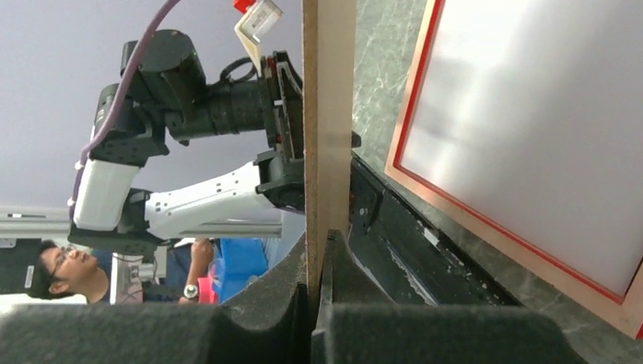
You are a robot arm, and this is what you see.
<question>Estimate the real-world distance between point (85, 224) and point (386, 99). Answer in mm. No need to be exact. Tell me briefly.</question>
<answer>They're about 457 mm apart.</answer>
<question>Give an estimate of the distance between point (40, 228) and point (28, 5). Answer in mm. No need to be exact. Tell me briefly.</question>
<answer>Roughly 438 mm.</answer>
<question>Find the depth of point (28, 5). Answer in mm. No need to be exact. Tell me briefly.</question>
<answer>Point (28, 5) sits about 669 mm away.</answer>
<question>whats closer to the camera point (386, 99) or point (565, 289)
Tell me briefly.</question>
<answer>Point (565, 289) sits closer.</answer>
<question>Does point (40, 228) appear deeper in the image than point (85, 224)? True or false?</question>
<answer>True</answer>
